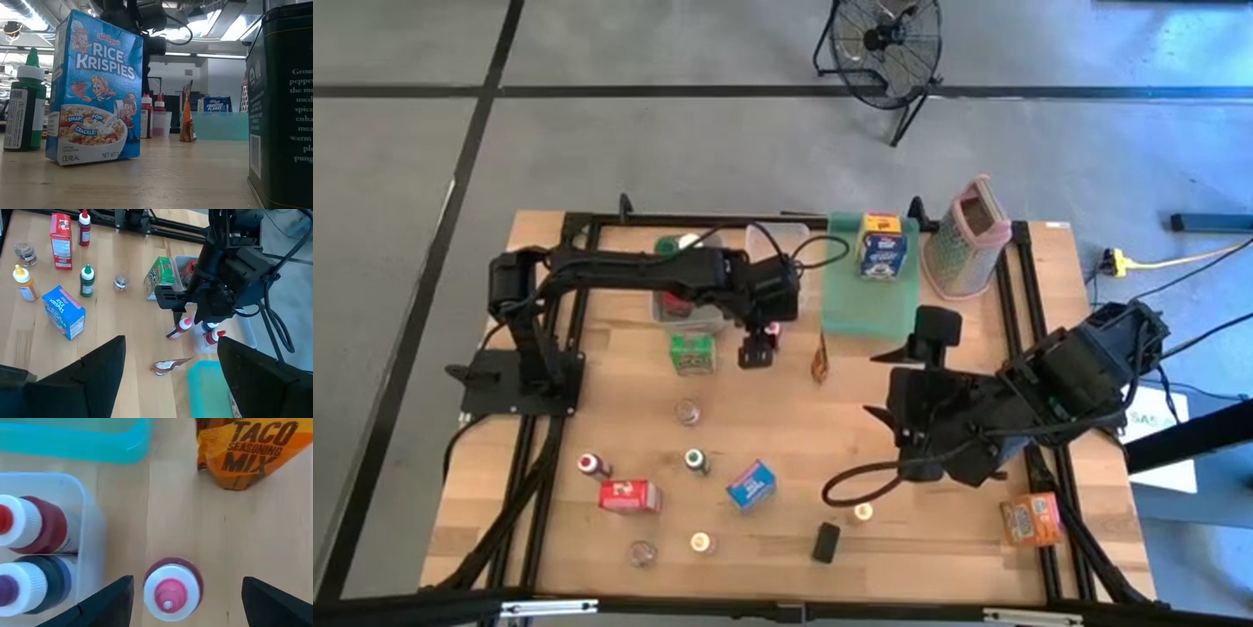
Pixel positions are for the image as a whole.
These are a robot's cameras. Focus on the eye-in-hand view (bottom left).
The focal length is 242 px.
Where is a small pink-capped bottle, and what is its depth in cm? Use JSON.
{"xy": [172, 589], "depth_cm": 11.1}
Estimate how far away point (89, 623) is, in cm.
6.3
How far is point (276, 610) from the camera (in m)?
0.078
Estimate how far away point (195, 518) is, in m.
0.211
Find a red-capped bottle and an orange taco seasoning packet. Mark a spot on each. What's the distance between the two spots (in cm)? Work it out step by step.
Red-capped bottle: pixel (6, 520), depth ≈ 11.8 cm
Orange taco seasoning packet: pixel (260, 442), depth ≈ 13.9 cm
Gap across the image ≈ 14.2 cm
Depth gap = 13.9 - 11.8 = 2.1 cm
Distance = sqrt(gap across the image^2 + depth gap^2) = sqrt(14.2^2 + 2.1^2) = 14.4 cm
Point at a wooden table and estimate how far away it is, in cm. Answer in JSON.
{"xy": [282, 535], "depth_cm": 20.5}
